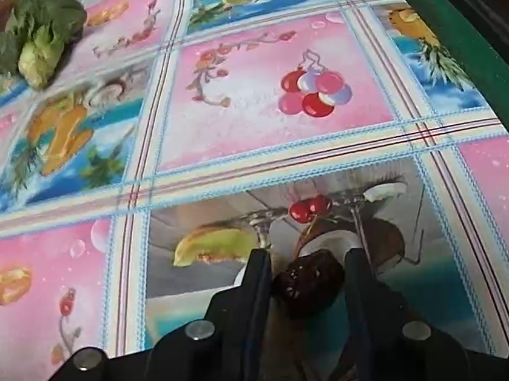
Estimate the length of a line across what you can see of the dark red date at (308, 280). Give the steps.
True span ≈ 2.1 cm
Edge pixels: (293, 259), (328, 308)
Apparent span = √((328 − 293)² + (308 − 259)²) = 60 px
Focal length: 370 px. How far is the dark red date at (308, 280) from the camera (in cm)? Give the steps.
Distance = focal length × true span / apparent span = 370 × 2.1 / 60 = 12.9 cm
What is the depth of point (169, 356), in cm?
6.7
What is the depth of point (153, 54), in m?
0.264
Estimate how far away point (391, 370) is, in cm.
6.8
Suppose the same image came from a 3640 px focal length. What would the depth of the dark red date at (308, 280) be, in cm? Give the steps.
Distance = focal length × true span / apparent span = 3640 × 2.1 / 60 = 127.4 cm
